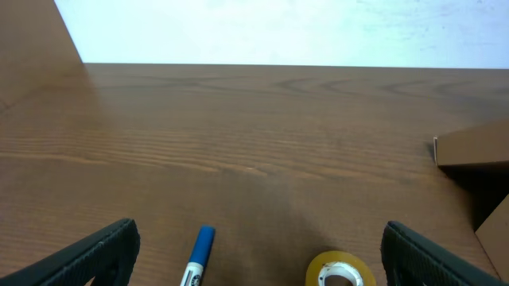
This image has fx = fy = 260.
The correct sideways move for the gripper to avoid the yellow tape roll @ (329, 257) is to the left.
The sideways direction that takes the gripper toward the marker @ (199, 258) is left.
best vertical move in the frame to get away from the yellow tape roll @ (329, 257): up
